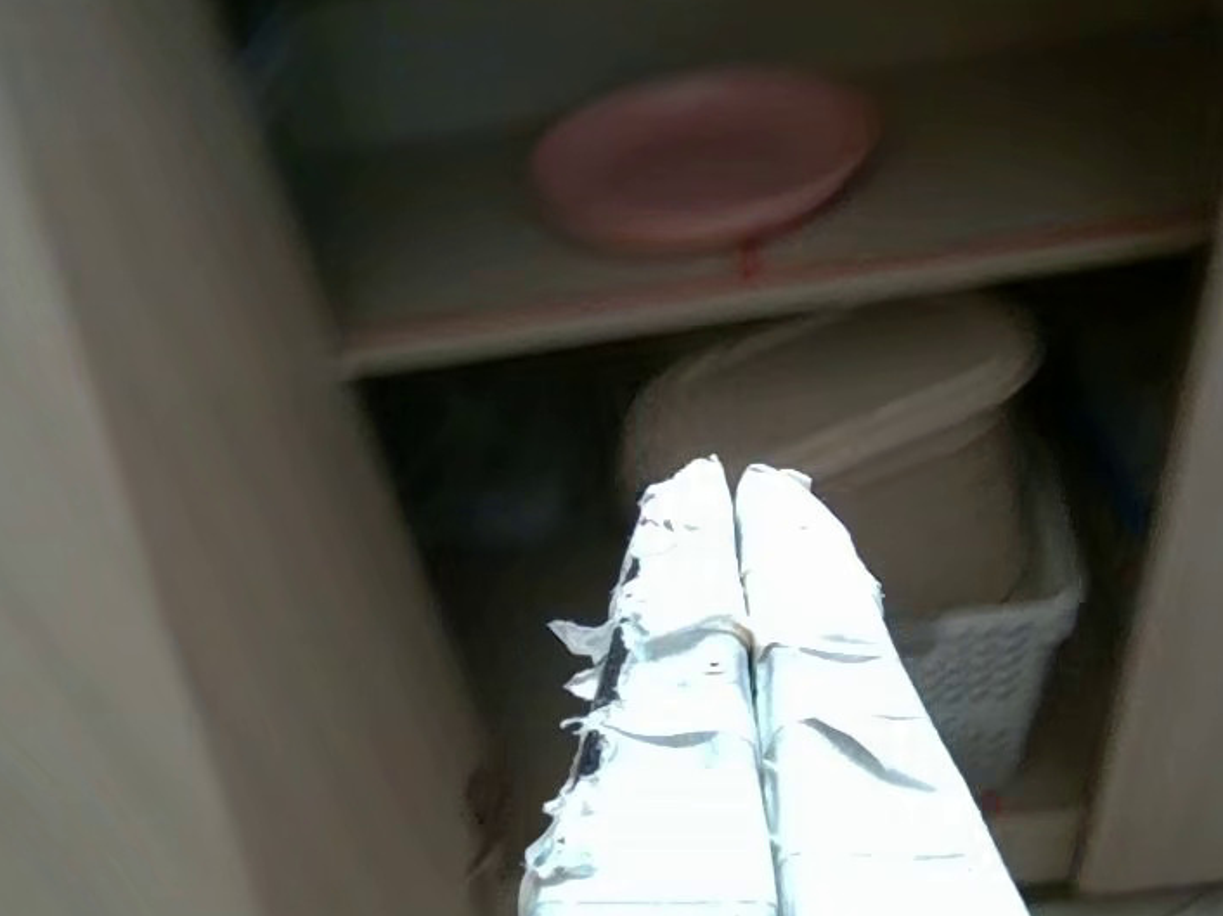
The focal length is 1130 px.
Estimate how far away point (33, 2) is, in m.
0.320
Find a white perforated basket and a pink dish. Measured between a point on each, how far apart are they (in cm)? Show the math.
White perforated basket: at (977, 650), depth ≈ 69.3 cm
Pink dish: at (700, 156), depth ≈ 66.6 cm
Offset in the image plane ≈ 34.1 cm
Depth offset = 69.3 - 66.6 = 2.7 cm
Distance = sqrt(offset in the image plane^2 + depth offset^2) = sqrt(34.1^2 + 2.7^2) = 34.2 cm
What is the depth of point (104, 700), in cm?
31.6
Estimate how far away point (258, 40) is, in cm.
56.6
